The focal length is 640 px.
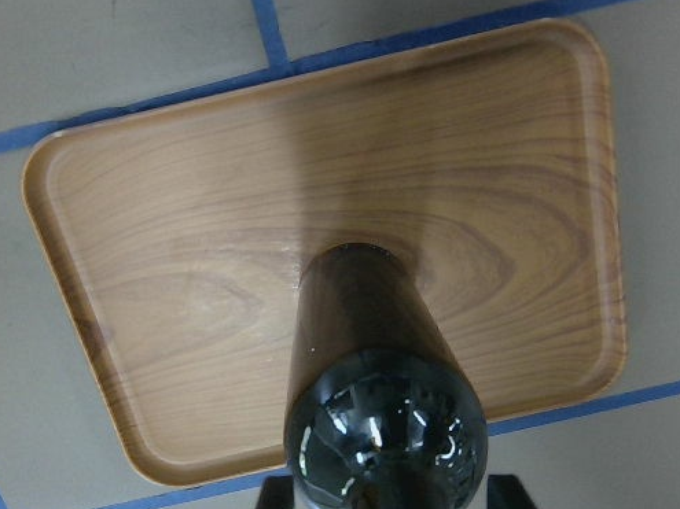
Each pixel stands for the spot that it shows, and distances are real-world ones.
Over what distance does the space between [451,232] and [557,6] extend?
12.7 cm

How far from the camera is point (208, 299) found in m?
0.37

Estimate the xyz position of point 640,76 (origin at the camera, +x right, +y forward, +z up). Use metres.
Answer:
(0.160, 0.343, 0.095)

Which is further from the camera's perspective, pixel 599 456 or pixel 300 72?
pixel 599 456

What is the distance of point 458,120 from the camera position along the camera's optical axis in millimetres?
343

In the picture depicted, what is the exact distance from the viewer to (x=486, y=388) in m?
0.39

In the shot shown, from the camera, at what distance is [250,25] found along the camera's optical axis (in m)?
0.32

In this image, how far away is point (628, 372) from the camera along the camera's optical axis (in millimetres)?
398

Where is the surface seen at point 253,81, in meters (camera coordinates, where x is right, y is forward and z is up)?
(-0.045, 0.332, 0.089)

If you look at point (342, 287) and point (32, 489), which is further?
point (32, 489)

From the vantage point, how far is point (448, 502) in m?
0.18

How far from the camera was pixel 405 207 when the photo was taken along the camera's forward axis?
35.6cm

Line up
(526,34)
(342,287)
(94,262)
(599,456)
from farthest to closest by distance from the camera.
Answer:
(599,456), (94,262), (526,34), (342,287)

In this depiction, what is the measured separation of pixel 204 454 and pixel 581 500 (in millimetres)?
256

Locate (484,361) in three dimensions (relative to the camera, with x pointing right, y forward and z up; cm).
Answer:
(8.8, 38.8, -6.6)

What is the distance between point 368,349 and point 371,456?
4.0 centimetres

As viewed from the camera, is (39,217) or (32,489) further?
(32,489)

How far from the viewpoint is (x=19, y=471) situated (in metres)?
0.39

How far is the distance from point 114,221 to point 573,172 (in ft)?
0.83

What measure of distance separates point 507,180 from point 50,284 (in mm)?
262

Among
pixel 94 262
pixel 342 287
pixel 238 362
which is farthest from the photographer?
pixel 238 362

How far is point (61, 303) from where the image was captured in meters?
0.36

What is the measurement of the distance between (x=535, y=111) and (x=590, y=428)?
20.9 cm
